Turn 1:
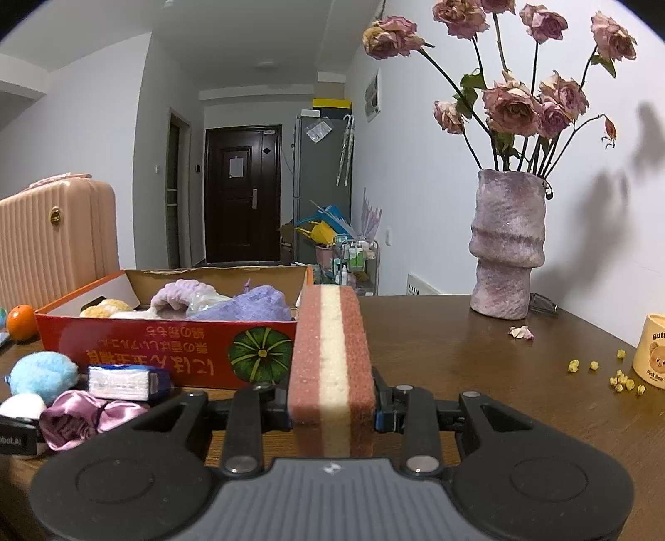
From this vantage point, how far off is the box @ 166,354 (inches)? 9.7
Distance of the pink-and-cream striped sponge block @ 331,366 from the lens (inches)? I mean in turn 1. 4.3
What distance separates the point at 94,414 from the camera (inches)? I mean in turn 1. 5.8
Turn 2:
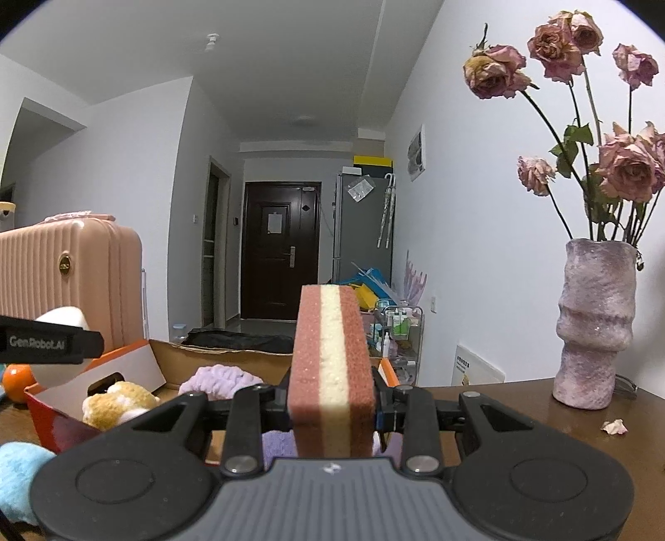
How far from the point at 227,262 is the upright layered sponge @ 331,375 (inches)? 160.3
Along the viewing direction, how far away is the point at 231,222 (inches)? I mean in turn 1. 171.0
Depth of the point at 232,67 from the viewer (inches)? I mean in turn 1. 111.8
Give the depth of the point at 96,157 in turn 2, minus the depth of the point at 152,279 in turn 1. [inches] 67.6
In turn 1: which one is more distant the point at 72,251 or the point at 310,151 point at 310,151
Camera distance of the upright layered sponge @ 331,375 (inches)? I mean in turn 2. 4.2
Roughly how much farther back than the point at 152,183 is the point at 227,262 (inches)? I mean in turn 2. 65.3
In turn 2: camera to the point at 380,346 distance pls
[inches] 76.1
